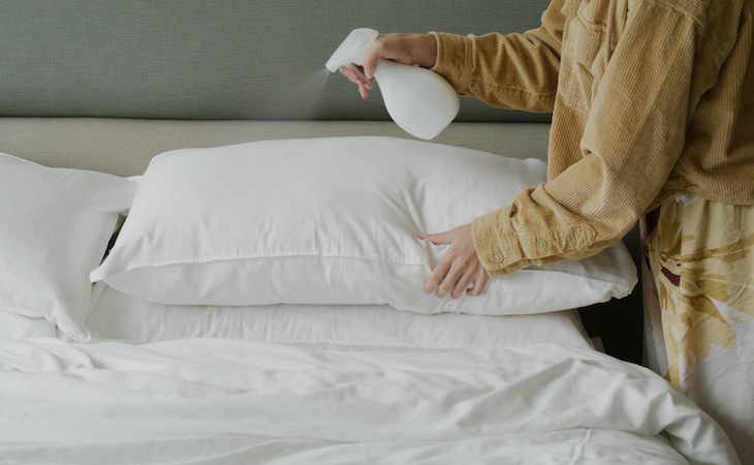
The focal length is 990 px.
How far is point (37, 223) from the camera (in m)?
1.382
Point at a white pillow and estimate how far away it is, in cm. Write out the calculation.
Pixel: (331, 228)
Edges: (128, 220), (624, 249)
Apparent size = √((624 - 128)² + (249 - 220)²) = 497 px
True size ≈ 66.2 cm
Distance = focal length × true size / apparent size = 990 × 66.2 / 497 = 131.9 cm
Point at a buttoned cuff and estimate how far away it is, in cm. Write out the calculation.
Pixel: (497, 244)
Edges: (487, 213), (508, 273)
Apparent size = √((508 - 487)² + (273 - 213)²) = 64 px
True size ≈ 7.9 cm
Distance = focal length × true size / apparent size = 990 × 7.9 / 64 = 122.2 cm
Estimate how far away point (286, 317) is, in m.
1.352
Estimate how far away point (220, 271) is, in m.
1.315
